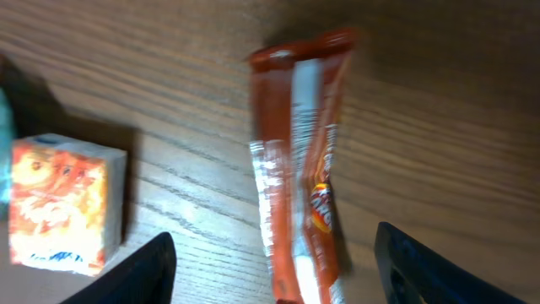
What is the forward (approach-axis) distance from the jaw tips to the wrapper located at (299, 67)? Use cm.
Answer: 7.7
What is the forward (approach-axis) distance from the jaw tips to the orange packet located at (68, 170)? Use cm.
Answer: 6.0
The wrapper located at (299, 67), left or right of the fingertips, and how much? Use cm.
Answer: 1.6 right
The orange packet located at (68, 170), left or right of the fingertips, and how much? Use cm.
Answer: 11.1 left
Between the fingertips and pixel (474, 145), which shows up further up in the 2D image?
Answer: pixel (474, 145)
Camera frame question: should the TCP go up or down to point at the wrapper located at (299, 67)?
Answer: up
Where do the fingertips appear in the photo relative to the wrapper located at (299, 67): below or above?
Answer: below
